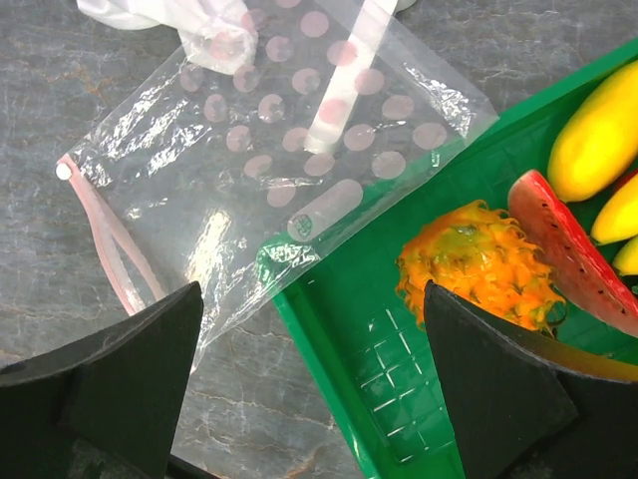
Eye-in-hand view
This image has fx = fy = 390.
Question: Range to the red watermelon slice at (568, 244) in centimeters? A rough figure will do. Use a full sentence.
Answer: Looking through the camera, the red watermelon slice at (568, 244) is about 29 centimetres away.

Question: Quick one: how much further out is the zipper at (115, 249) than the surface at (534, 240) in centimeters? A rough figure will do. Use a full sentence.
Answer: How much farther the zipper at (115, 249) is than the surface at (534, 240) from the camera: 6 centimetres.

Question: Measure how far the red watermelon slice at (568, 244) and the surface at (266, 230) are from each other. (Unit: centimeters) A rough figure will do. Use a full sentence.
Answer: In the real scene, the red watermelon slice at (568, 244) and the surface at (266, 230) are separated by 25 centimetres, point to point.

